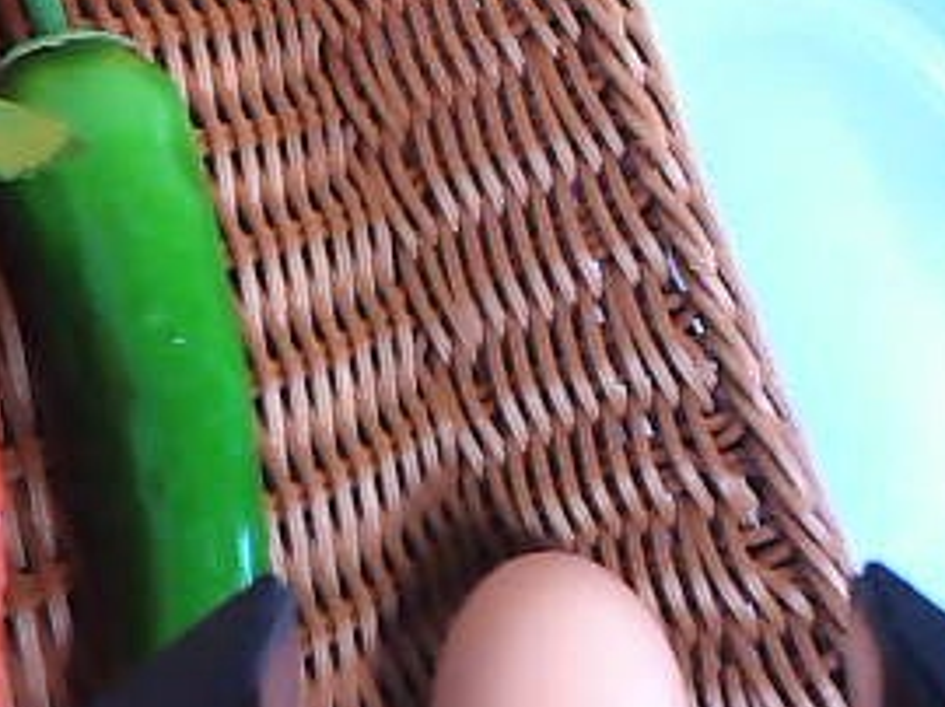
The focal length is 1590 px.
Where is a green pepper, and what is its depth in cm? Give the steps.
Position in the image: (110, 229)
Opposite edges: (21, 311), (226, 267)
Size in the image = sqrt((226 - 21)**2 + (311 - 267)**2) = 210 px
Actual size ~ 3.3 cm
Depth = focal length * actual size / size in the image = 1590 * 3.3 / 210 = 25.0 cm
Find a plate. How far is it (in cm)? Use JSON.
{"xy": [887, 124], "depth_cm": 42.7}
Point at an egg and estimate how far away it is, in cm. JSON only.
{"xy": [561, 694], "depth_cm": 25.6}
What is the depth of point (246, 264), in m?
0.285
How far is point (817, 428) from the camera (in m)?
0.378
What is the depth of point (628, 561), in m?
0.290
